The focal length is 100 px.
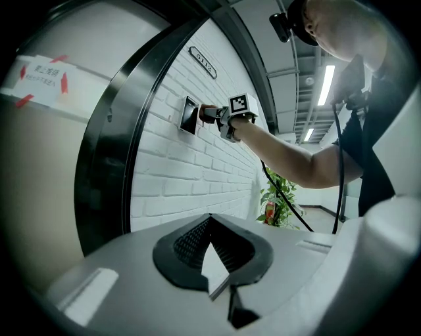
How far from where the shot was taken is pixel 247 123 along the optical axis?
293 mm

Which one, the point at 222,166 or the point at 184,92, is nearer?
the point at 184,92

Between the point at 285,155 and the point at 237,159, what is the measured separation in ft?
1.87

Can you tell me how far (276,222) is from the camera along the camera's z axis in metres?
1.11

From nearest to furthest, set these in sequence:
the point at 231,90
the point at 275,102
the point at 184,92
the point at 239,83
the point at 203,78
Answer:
the point at 184,92 < the point at 203,78 < the point at 231,90 < the point at 239,83 < the point at 275,102

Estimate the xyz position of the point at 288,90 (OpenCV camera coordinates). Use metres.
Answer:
(1.742, -1.719, 1.553)

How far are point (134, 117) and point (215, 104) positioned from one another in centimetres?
50.1

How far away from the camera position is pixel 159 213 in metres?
0.29

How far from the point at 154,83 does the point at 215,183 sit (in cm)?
51.7

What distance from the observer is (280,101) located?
1986 mm

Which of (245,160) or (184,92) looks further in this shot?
(245,160)

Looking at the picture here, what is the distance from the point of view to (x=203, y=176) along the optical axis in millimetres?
468

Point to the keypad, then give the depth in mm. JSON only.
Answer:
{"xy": [188, 116], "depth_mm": 358}

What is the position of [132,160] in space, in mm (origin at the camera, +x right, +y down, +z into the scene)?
(-201, -17, 217)

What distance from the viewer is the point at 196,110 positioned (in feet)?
1.29

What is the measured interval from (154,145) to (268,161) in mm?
357

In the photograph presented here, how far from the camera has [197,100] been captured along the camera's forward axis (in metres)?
0.43

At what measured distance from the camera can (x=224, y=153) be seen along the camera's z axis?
63.6cm
